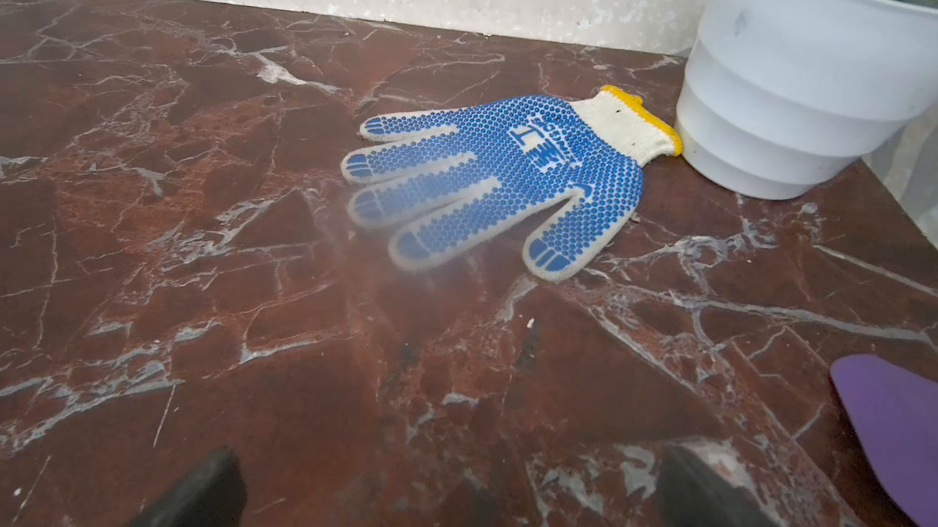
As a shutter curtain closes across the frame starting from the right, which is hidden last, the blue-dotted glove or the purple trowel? the blue-dotted glove
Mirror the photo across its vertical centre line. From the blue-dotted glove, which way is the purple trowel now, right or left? left
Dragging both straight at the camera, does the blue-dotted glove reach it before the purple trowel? no
